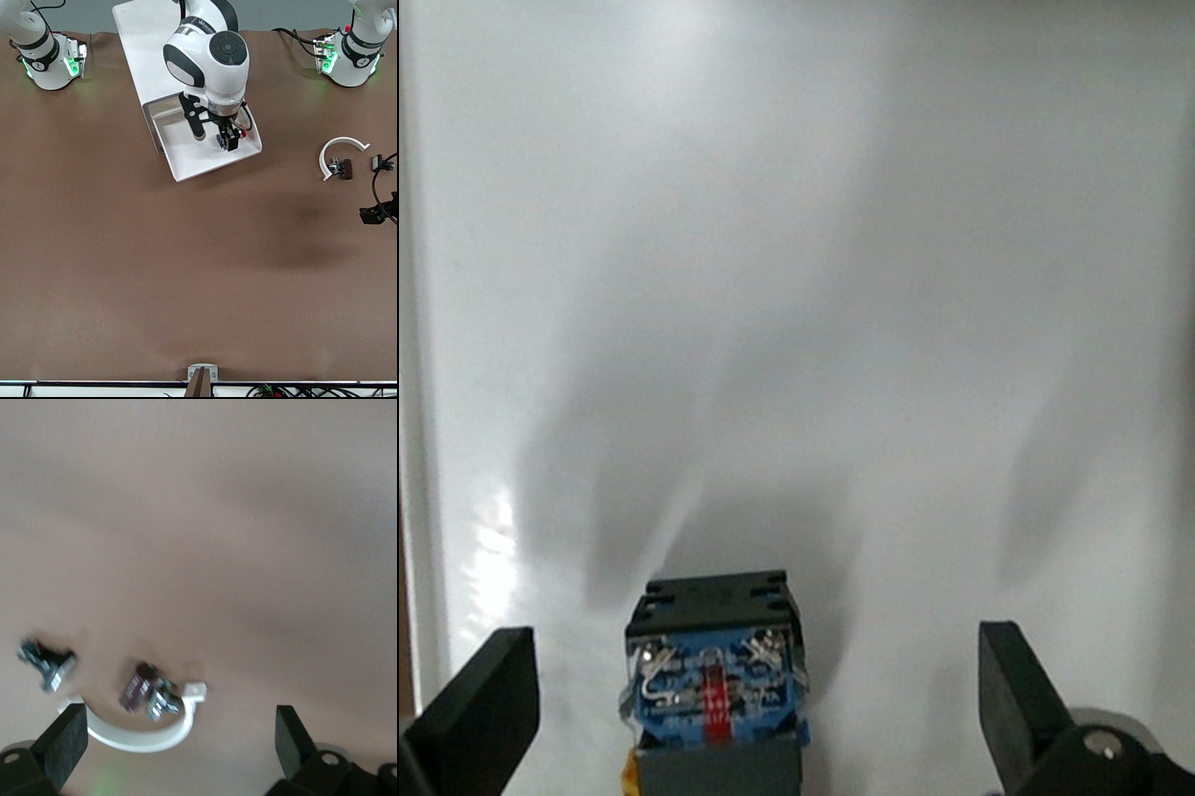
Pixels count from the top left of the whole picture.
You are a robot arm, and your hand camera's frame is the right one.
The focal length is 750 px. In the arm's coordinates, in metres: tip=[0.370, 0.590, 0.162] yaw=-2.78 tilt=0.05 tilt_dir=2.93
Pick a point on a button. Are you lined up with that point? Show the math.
Button: pixel (716, 687)
Where the gripper would land: (757, 638)
Offset right in the image ≈ -0.007 m
Offset up in the image ≈ -0.002 m
Image right, in the arm's axes = (cos(yaw), sin(yaw)) = (cos(-2.78), sin(-2.78)) = (-0.935, -0.354)
Image up, in the arm's axes = (-sin(yaw), cos(yaw)) = (0.354, -0.935)
Move = offset right * image right + offset up * image up = -0.007 * (-0.935, -0.354) + (-0.002) * (0.354, -0.935) = (0.006, 0.004) m
Goal = tip + move = (0.370, 0.590) + (0.006, 0.004) = (0.376, 0.594) m
Distance to move = sqrt(0.006^2 + 0.004^2) = 0.007 m
Lined up (within 0.02 m)? 0.007 < 0.02, so yes
